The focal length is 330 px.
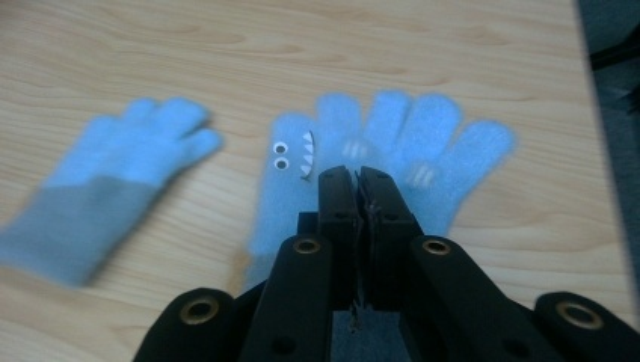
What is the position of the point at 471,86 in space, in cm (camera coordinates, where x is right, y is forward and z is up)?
(11.5, 24.7, 7.1)

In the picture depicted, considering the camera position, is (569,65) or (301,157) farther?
(569,65)

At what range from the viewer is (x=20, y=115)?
0.225 metres

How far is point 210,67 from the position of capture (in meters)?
0.253

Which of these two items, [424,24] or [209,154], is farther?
[424,24]

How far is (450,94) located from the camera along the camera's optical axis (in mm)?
242

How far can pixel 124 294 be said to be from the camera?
0.544 feet

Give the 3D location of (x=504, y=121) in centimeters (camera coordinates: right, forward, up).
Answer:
(13.0, 22.9, 4.1)

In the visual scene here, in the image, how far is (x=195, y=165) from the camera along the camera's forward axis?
8.13 inches

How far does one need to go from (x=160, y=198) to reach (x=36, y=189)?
0.076m

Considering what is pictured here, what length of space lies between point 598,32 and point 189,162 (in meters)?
1.636

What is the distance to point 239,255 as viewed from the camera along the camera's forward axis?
0.582 feet

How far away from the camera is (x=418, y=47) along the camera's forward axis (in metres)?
0.269

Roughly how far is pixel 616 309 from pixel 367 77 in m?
0.202

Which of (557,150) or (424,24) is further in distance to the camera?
(424,24)

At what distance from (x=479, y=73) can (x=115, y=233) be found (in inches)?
10.64

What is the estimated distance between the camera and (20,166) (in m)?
0.204

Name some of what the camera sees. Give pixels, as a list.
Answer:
- eyes (281, 163)
